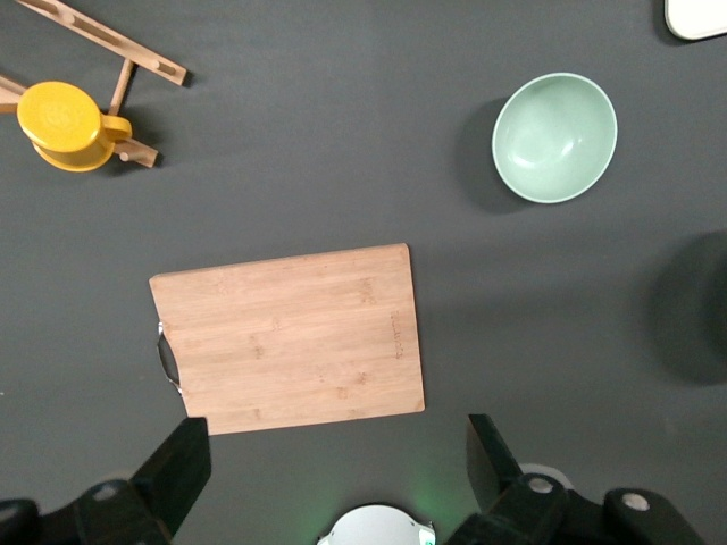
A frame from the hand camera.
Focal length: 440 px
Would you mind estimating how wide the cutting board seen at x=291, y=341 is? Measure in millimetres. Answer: 325
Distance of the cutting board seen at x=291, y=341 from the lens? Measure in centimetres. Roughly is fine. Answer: 58
